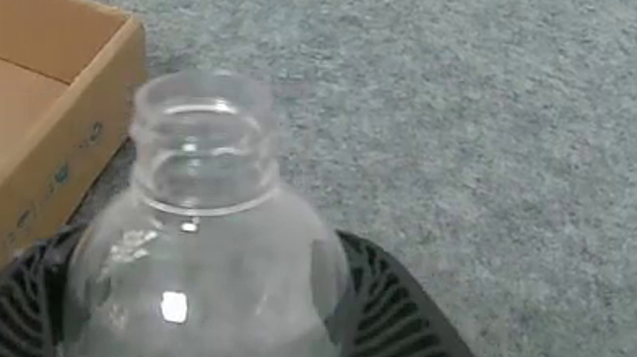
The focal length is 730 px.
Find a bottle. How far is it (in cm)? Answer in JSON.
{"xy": [207, 289], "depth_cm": 10.7}
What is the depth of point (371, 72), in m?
0.329
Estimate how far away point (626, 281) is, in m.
0.265
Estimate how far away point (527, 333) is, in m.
0.251
